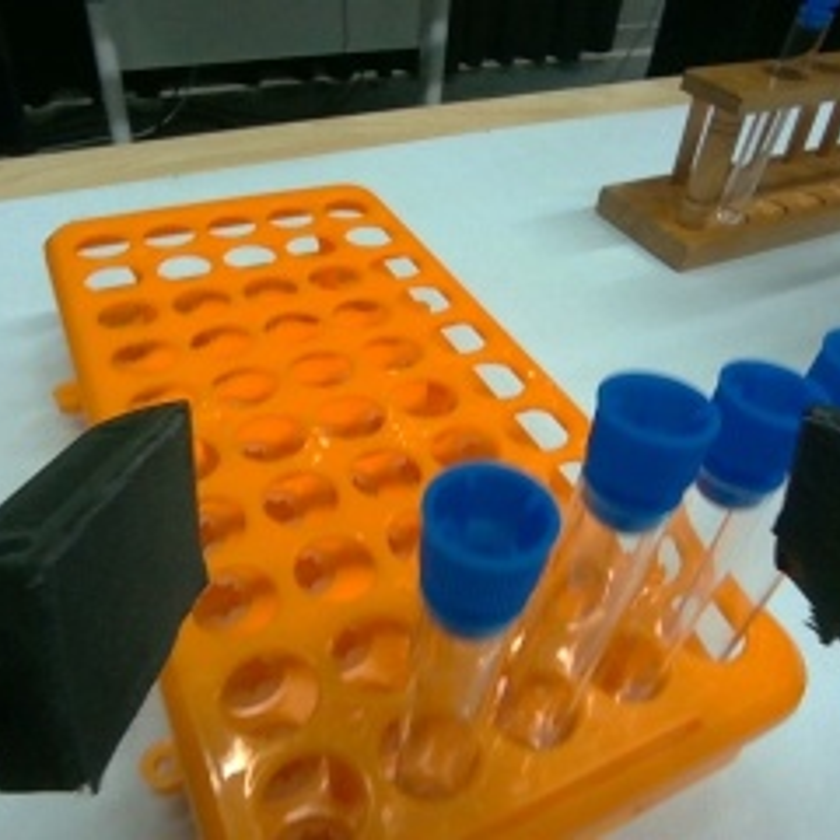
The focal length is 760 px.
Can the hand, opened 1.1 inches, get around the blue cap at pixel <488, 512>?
Yes.
